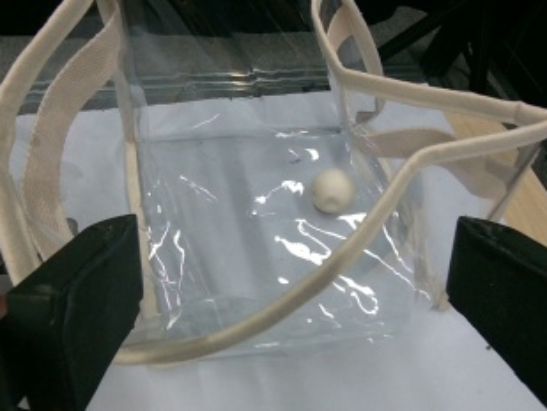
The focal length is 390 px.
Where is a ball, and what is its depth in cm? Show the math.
Position in the image: (331, 190)
Endpoints: (310, 192), (354, 192)
Apparent size = 354 - 310 = 44 px
Physical size ≈ 4.4 cm
Depth = focal length * physical size / apparent size = 390 * 4.4 / 44 = 39.0 cm
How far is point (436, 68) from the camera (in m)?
1.411
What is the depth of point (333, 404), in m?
0.283
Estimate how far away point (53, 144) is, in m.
0.196
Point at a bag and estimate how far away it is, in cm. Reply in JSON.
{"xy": [243, 257], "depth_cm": 32.7}
